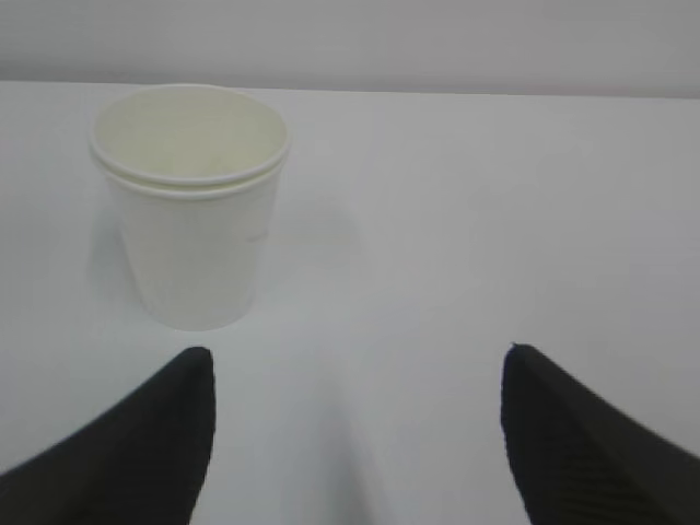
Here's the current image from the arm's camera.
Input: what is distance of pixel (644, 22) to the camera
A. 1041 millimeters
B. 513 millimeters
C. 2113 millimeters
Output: B
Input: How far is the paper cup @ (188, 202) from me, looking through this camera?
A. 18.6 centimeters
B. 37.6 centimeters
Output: A
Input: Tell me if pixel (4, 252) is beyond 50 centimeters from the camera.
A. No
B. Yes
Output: A
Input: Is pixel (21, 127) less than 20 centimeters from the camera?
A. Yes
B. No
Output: B
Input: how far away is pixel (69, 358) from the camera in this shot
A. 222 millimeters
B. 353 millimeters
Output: A
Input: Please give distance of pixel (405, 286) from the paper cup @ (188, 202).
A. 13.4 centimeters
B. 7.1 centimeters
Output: A
